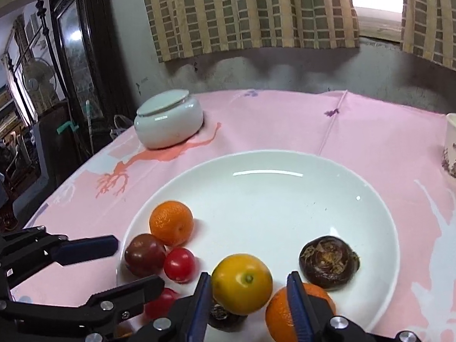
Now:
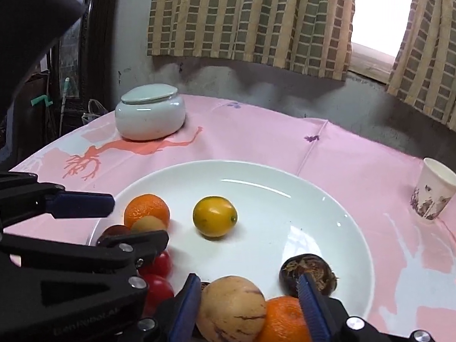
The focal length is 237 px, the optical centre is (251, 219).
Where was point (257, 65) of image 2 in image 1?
[268, 49]
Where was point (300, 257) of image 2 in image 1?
[317, 241]
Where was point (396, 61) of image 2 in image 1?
[403, 17]
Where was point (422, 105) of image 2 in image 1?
[440, 58]
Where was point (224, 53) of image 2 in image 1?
[233, 44]
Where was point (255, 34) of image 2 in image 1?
[258, 19]
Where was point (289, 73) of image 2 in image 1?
[302, 51]
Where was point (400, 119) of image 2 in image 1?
[423, 76]
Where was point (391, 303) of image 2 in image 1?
[425, 278]
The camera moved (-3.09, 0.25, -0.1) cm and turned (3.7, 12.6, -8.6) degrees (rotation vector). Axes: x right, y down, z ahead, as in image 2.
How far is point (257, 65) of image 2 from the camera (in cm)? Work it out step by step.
In image 1: (268, 49)
Lens distortion: too large to triangulate
Estimated depth ≈ 84.0 cm
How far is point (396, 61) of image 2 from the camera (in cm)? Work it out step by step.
In image 1: (403, 17)
Lens distortion: too large to triangulate
Estimated depth ≈ 54.4 cm
